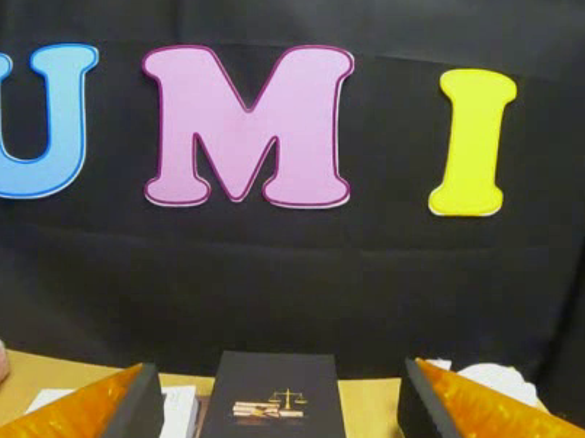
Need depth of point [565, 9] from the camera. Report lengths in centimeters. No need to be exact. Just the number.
80
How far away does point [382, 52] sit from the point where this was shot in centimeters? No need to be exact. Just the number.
80
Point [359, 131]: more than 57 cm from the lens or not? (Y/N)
Y
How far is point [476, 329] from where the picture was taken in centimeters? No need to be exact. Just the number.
99
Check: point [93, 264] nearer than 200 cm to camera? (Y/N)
Y
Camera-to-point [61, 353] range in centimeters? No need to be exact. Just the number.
92
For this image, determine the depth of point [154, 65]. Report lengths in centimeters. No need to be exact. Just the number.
78
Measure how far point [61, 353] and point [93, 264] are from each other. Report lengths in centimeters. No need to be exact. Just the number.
26
